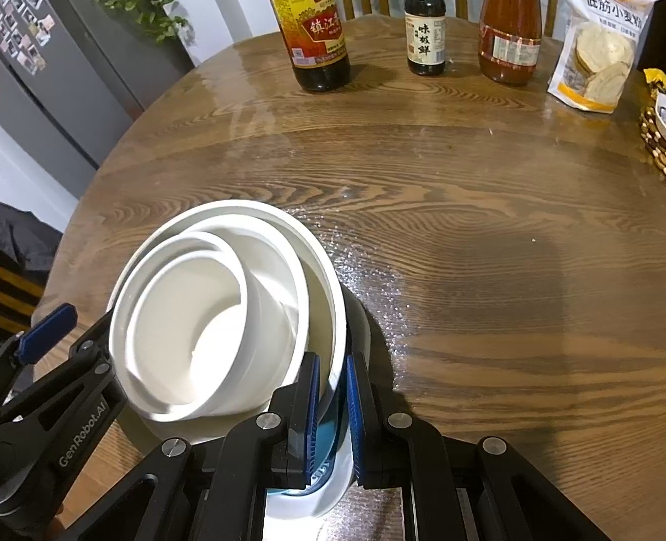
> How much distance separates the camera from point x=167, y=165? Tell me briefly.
Somewhere near 0.308 m.
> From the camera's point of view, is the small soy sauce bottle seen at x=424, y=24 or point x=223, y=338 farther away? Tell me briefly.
The small soy sauce bottle seen at x=424, y=24.
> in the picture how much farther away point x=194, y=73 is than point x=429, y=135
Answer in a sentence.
That's about 0.174 m.
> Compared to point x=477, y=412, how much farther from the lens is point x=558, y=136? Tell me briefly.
by 0.076 m
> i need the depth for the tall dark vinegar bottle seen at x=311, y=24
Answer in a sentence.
It's roughly 0.225 m from the lens.
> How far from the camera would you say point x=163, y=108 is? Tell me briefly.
Approximately 0.390 m.
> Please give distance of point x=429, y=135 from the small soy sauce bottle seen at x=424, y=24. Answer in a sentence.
I get 0.135 m.
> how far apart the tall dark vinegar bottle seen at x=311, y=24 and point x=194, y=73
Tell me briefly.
roughly 0.322 m
